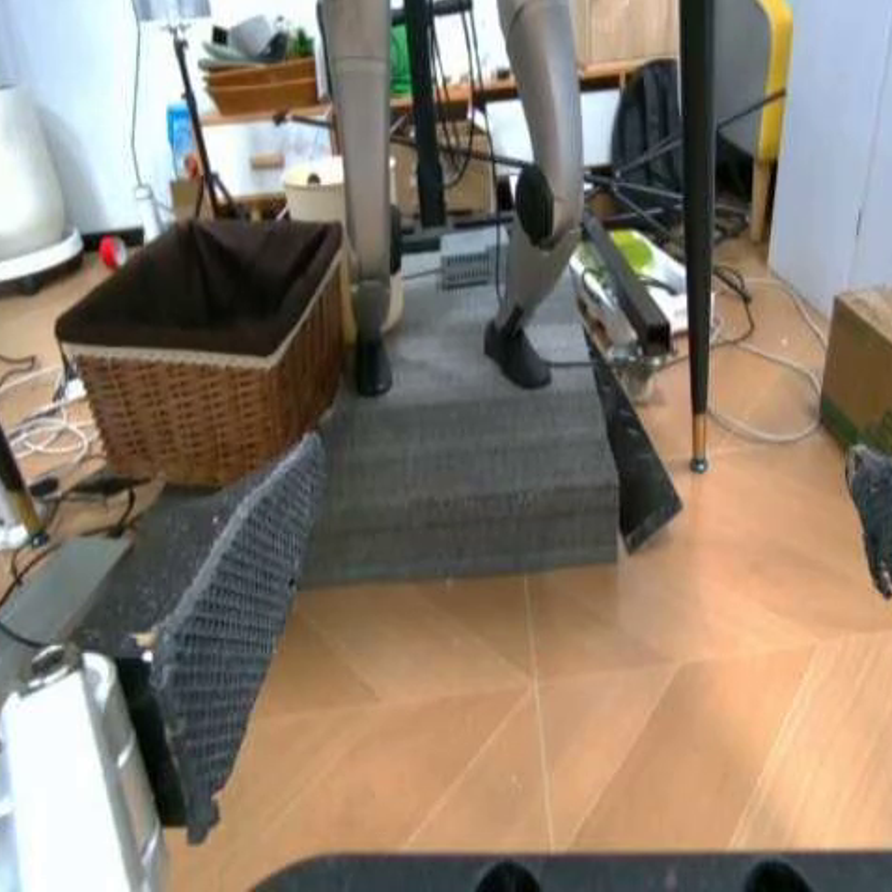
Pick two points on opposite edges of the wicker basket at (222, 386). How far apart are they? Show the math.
True span: about 43.6 cm
Edges: (100, 427), (343, 347)
Span in pixels = sqrt((343 - 100)^2 + (427 - 347)^2) = 256 px
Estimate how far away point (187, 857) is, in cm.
68.7
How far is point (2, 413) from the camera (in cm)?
151.3
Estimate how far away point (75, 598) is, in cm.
93.3
